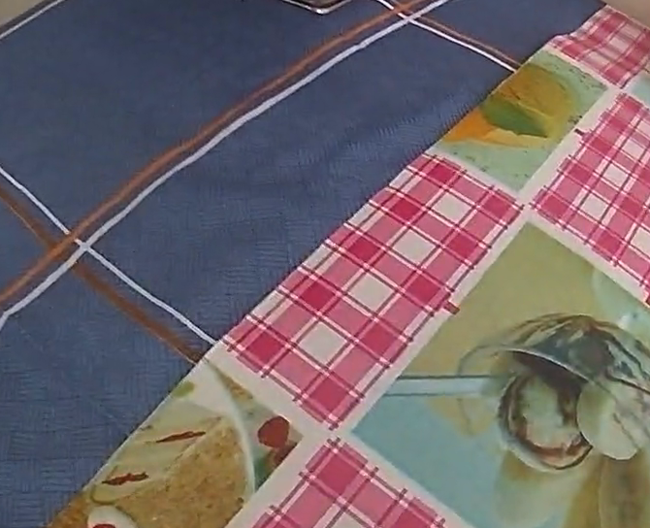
Question: Next, the distance between the surface at 260,161 and the surface at 538,150. Report lengths in cm.
Answer: 12.1 cm

Question: Which one is less deep in the scene, the surface at 564,98 or the surface at 441,450?
Answer: the surface at 441,450

Question: In three-dimensional space, how far apart are the surface at 441,450 and the surface at 129,105? Report lengths in cm.
Answer: 20.9 cm

Question: camera to the surface at 260,161 distance pls
Report lengths in cm.
Answer: 24.4 cm

